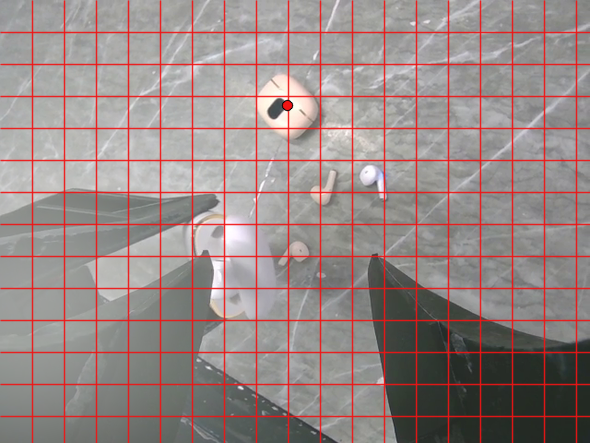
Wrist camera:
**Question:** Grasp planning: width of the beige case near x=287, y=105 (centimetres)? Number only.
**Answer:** 5

